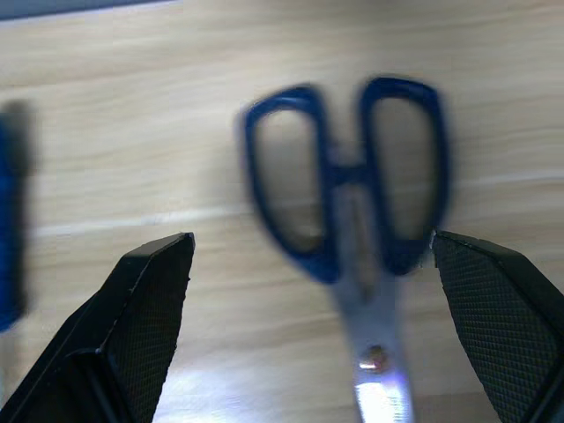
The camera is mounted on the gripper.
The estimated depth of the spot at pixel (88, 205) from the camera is 0.149 m.
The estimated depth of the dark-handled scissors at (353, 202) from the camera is 0.143 m.
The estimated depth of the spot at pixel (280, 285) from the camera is 0.138 m.
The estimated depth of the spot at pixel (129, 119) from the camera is 0.155 m.
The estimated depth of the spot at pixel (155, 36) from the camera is 0.161 m.
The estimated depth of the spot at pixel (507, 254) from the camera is 0.077 m.
